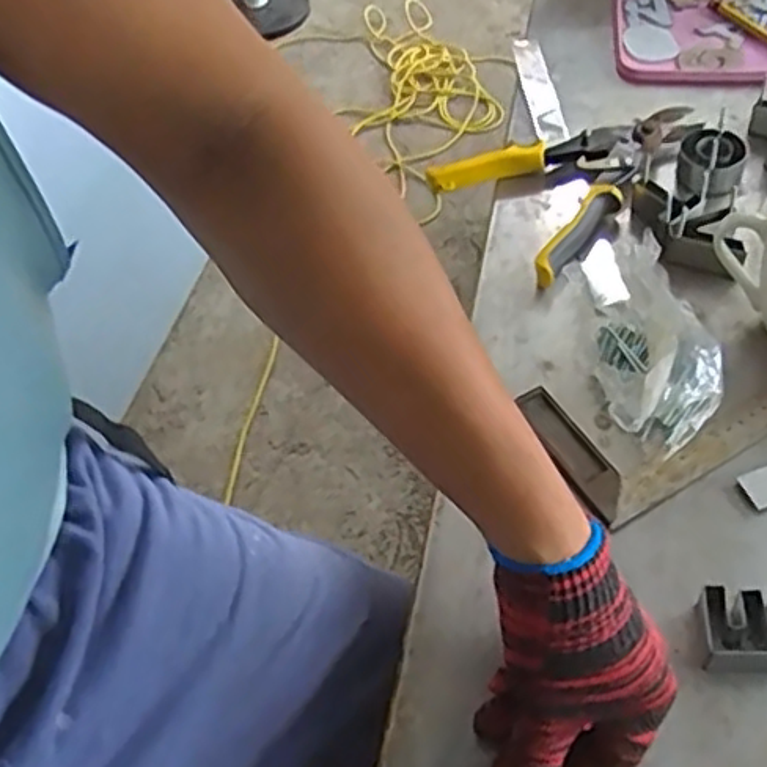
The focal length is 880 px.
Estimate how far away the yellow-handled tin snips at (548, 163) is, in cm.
73.3
